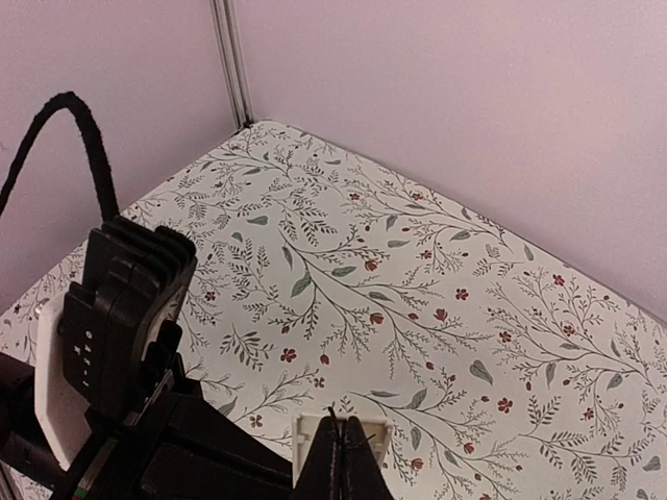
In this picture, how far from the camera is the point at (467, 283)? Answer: ~0.413 metres
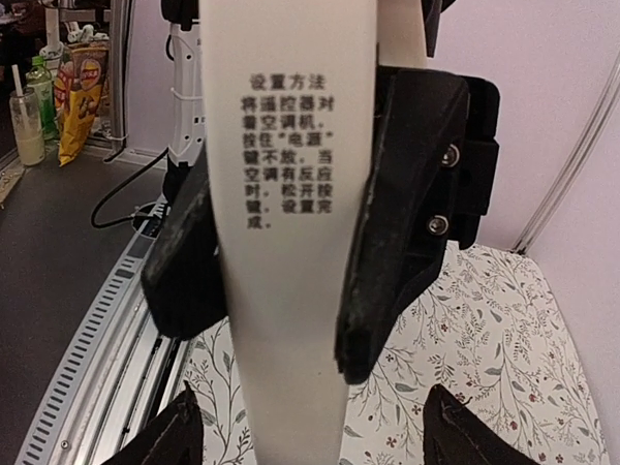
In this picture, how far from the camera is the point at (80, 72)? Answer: ~0.549 metres
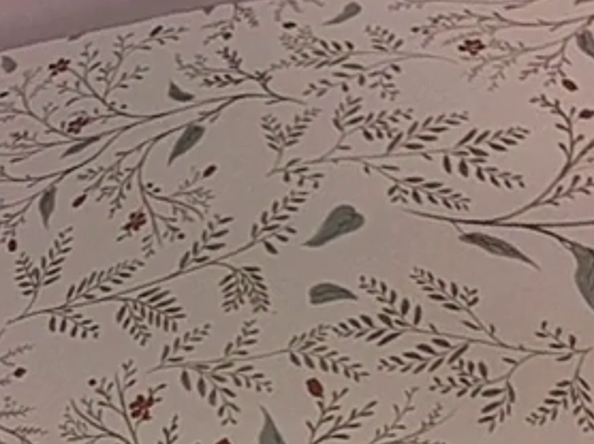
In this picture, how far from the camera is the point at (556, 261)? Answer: ~0.324 metres
